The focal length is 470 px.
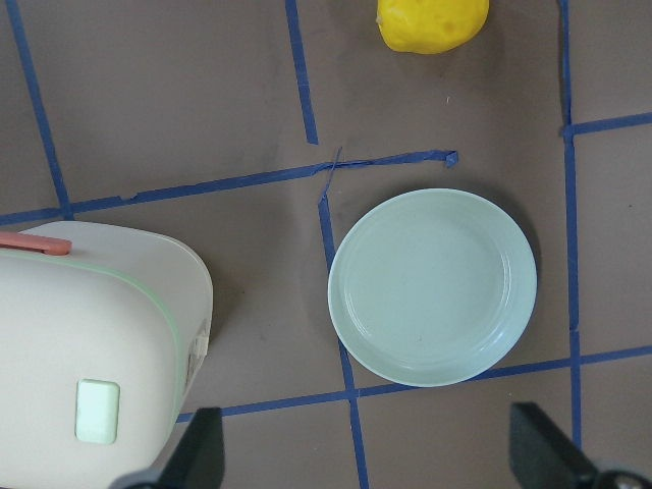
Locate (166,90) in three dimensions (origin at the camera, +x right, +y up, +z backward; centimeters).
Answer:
(-15.0, 13.7, -42.7)

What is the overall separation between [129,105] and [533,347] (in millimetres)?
462

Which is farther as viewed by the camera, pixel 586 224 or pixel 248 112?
pixel 586 224

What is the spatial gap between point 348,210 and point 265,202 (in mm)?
81

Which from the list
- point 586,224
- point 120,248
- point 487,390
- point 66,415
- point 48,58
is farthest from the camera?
point 487,390

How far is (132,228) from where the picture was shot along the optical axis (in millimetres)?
429

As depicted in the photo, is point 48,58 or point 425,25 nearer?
point 425,25

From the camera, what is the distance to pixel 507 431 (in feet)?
1.679

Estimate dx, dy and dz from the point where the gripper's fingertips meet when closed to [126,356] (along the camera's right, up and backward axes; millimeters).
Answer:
(-138, -11, -132)

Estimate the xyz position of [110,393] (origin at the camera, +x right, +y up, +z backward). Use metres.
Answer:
(-0.138, -0.095, -0.294)

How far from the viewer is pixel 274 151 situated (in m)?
0.441

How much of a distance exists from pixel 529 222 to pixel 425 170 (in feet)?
0.379

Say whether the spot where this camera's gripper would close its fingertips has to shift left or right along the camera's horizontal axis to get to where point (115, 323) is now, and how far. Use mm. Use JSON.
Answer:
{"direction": "left", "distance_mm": 144}

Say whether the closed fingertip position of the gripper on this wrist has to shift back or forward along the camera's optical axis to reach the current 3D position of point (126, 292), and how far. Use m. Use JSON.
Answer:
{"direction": "forward", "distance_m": 0.141}

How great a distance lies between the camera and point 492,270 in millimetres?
461

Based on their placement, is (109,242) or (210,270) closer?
(109,242)

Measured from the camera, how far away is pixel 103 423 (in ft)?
0.977

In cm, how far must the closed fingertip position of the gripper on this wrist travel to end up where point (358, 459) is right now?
40.2

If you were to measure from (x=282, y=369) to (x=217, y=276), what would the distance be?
4.69 inches

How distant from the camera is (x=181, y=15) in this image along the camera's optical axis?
412mm

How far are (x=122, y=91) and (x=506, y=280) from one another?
40.2 cm

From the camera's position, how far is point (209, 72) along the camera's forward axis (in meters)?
0.424

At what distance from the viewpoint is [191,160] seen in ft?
1.449

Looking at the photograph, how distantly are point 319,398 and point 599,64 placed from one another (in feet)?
1.389

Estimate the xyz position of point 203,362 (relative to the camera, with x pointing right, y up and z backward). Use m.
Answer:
(-0.134, -0.126, -0.490)

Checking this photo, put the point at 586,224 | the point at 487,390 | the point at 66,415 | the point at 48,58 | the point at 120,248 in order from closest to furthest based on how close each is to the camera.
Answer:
the point at 66,415
the point at 120,248
the point at 48,58
the point at 586,224
the point at 487,390

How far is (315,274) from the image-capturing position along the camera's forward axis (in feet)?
1.540
